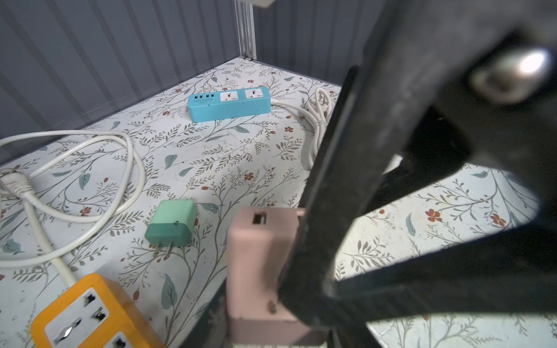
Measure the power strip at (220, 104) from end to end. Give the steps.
Actual span ≈ 15.6 cm
Opposite edges: (188, 109), (270, 98)
Span in the image = √((270 - 188)² + (109 - 98)²) = 83 px
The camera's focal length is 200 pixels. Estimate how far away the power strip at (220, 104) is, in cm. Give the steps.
Depth = focal length × actual span / span in the image = 200 × 15.6 / 83 = 37.6 cm
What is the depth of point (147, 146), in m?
0.335
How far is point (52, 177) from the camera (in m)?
0.289
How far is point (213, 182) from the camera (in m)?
0.284
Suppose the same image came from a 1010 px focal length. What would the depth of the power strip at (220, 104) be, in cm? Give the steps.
Depth = focal length × actual span / span in the image = 1010 × 15.6 / 83 = 189.8 cm
